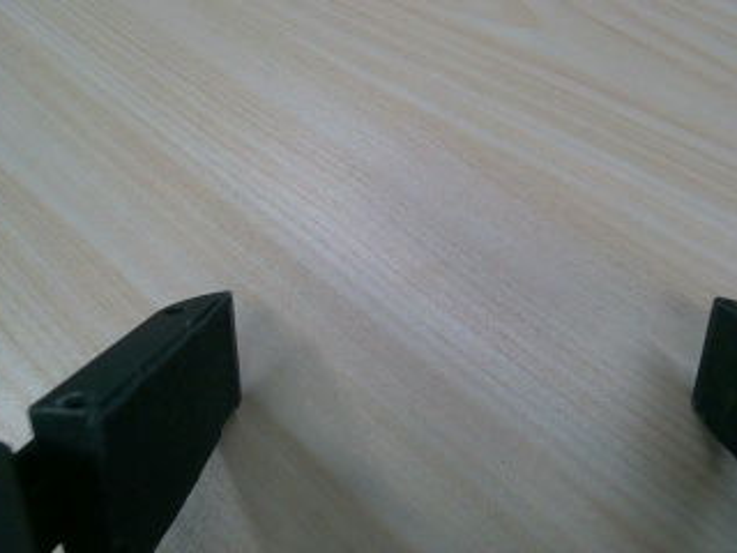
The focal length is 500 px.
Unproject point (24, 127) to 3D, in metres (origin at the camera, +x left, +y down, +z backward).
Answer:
(0.091, -0.040, -0.142)

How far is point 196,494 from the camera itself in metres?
0.095

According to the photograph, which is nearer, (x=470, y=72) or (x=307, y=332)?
(x=307, y=332)

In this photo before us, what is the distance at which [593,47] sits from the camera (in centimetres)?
14.1

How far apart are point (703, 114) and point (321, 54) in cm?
10.8

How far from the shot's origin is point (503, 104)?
0.133 meters

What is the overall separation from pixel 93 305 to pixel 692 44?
17.4cm

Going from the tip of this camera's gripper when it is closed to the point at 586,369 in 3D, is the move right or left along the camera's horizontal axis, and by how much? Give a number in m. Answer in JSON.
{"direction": "right", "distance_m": 0.025}

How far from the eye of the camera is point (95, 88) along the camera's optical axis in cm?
14.7

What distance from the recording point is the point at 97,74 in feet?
0.490

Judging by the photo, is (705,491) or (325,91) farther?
(325,91)

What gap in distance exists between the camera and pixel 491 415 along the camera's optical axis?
0.096 metres

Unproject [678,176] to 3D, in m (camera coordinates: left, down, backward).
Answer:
(-0.077, -0.025, -0.118)

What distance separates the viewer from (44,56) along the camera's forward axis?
155 millimetres

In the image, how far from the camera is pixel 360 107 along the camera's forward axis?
0.447ft

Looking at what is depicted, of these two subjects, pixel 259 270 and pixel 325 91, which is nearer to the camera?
pixel 259 270

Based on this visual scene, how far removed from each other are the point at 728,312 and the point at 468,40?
0.108 metres

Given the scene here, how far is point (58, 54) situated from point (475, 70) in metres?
0.122

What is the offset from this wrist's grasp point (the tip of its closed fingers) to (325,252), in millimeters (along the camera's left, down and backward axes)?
(29, -12, -5)

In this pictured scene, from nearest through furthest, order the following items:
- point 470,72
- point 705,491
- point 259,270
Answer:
point 705,491, point 259,270, point 470,72

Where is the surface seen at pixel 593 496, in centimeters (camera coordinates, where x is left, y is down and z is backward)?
(-4.1, 4.0, -8.8)

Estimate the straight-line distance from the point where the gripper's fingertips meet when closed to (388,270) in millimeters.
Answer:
17

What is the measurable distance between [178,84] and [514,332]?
0.115 meters

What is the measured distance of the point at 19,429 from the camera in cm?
10.4

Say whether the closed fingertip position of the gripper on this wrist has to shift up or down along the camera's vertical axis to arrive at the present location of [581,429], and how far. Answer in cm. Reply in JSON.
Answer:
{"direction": "down", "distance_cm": 2.3}

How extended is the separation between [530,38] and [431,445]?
0.120 meters

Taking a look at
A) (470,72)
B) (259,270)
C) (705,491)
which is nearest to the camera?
(705,491)
